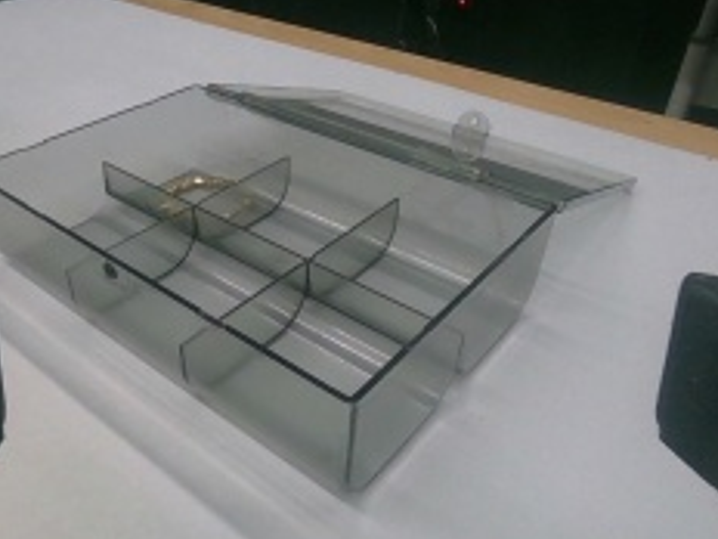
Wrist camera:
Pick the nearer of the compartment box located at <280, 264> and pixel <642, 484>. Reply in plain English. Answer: Pixel <642, 484>, I think.
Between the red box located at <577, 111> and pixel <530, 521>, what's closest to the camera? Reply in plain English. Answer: The camera can't see the red box from here.
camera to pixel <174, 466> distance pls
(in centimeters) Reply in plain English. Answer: Estimated at 19.1 cm.
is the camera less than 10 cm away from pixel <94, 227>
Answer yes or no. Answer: no
